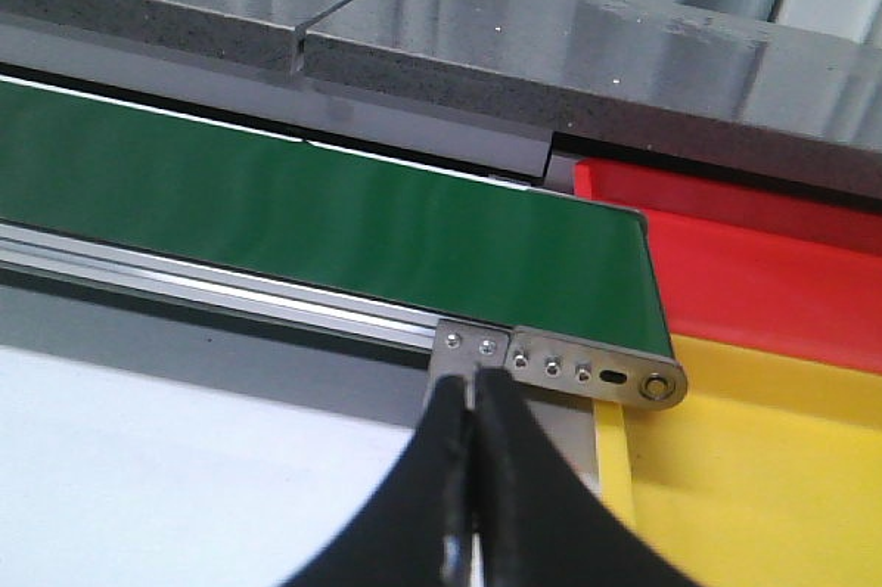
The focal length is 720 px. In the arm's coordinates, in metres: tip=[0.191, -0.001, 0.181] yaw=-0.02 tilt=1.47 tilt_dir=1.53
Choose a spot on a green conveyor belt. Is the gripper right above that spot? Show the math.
Green conveyor belt: pixel (96, 170)
Where the gripper would land: below the image
Gap right in the image ≈ -0.186 m
Gap up in the image ≈ 0.267 m
Image right, in the arm's axes = (cos(yaw), sin(yaw)) = (cos(-0.02), sin(-0.02)) = (1.000, -0.020)
Image up, in the arm's axes = (-sin(yaw), cos(yaw)) = (0.020, 1.000)
Move = gap right * image right + gap up * image up = -0.186 * (1.000, -0.020) + 0.267 * (0.020, 1.000) = (-0.181, 0.271) m
New position = tip + move = (0.191, -0.001) + (-0.181, 0.271) = (0.010, 0.270) m
Distance to move = sqrt((-0.181)^2 + 0.271^2) = 0.326 m
Lined up (within 0.02 m)? 0.326 >= 0.02, so no
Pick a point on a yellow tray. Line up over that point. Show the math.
Yellow tray: pixel (791, 483)
Where the gripper would land: below the image
Gap right in the image ≈ 0.185 m
Gap up in the image ≈ 0.181 m
Image right, in the arm's axes = (cos(yaw), sin(yaw)) = (cos(-0.02), sin(-0.02)) = (1.000, -0.020)
Image up, in the arm's axes = (-sin(yaw), cos(yaw)) = (0.020, 1.000)
Move = gap right * image right + gap up * image up = 0.185 * (1.000, -0.020) + 0.181 * (0.020, 1.000) = (0.189, 0.177) m
New position = tip + move = (0.191, -0.001) + (0.189, 0.177) = (0.380, 0.176) m
Distance to move = sqrt(0.189^2 + 0.177^2) = 0.259 m
Lined up already (within 0.02 m)? 0.259 >= 0.02, so no
